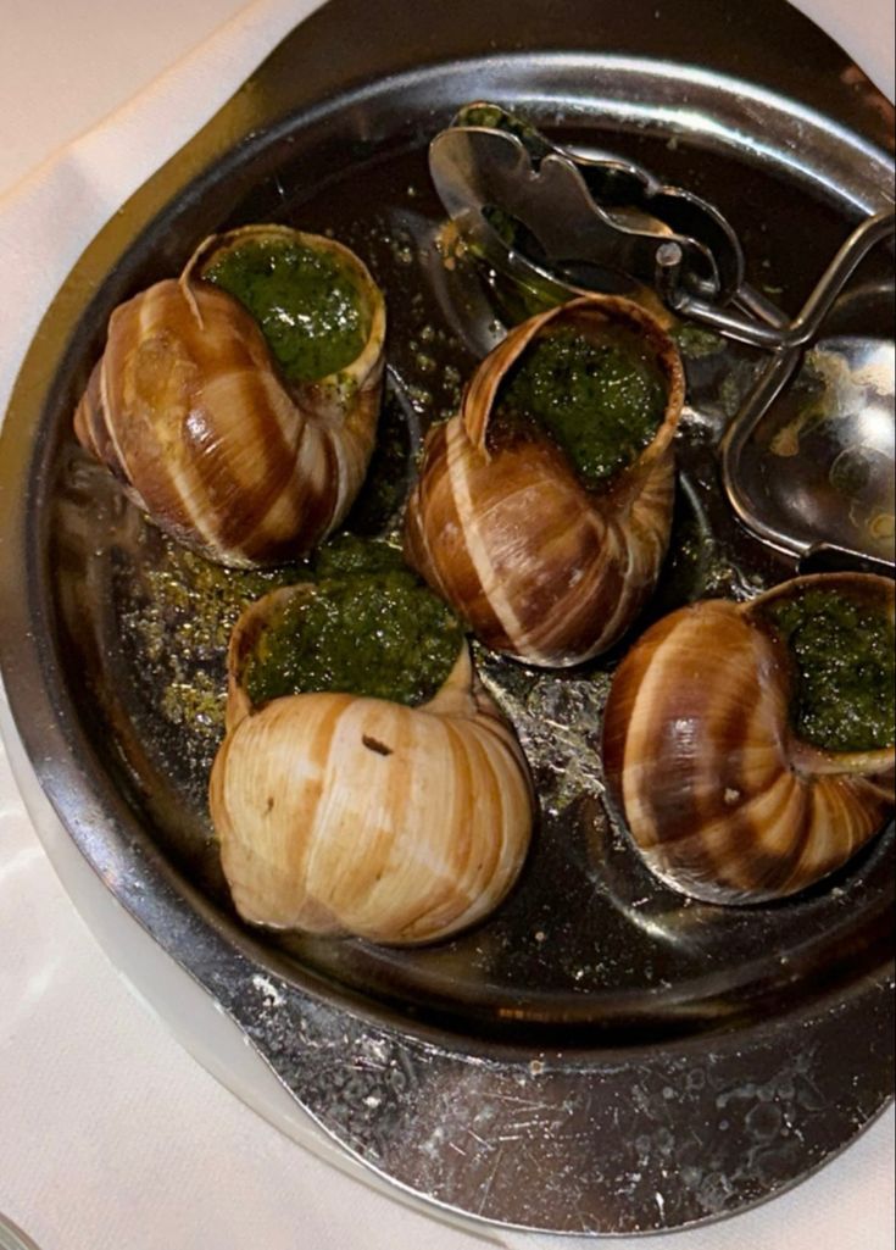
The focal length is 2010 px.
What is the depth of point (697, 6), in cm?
24.4
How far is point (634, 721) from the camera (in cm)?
21.6
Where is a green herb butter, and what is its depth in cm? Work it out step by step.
Pixel: (356, 637)
Endpoints: (249, 659), (454, 618)
Span in the image = sqrt((454 - 249)^2 + (659 - 618)^2) = 209 px
Real span: about 2.3 cm
Depth = focal length * real span / span in the image = 2010 * 2.3 / 209 = 22.1 cm
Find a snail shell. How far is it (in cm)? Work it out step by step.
Pixel: (543, 512)
Endpoints: (510, 653), (597, 295)
Span in the image = sqrt((597 - 510)^2 + (653 - 295)^2) = 368 px
Real span: about 4.0 cm
Depth = focal length * real span / span in the image = 2010 * 4.0 / 368 = 21.8 cm
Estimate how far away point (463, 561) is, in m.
0.22
